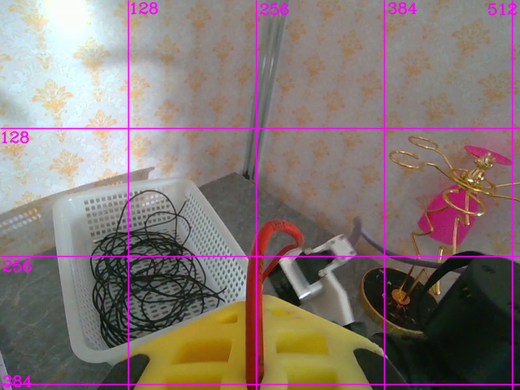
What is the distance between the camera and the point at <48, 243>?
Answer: approx. 24.4 inches
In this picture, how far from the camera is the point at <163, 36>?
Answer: approx. 23.4 inches
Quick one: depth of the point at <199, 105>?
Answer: approx. 29.1 inches
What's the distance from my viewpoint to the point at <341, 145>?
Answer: approx. 29.9 inches
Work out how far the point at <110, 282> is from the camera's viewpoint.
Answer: approx. 21.9 inches
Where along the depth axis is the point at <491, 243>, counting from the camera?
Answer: approx. 23.6 inches
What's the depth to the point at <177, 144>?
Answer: approx. 29.5 inches
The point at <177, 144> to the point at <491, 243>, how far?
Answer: approx. 26.8 inches
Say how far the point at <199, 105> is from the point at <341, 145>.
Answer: approx. 13.6 inches
